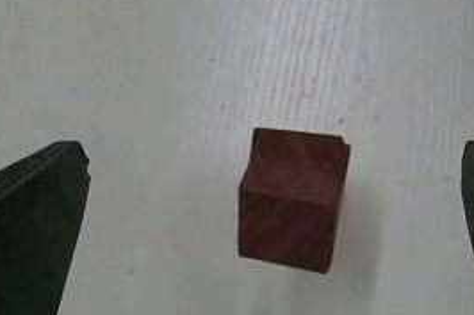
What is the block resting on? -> A pale, streaked surface
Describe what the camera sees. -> A dark reddish-brown block sits on a pale surface with faint wood-grain streaks. Dark gripper fingers show at the left and right edges of the view.
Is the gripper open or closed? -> Open
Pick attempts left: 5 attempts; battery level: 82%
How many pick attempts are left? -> There are 5 attempts left.
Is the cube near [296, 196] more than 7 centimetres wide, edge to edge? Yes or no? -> no
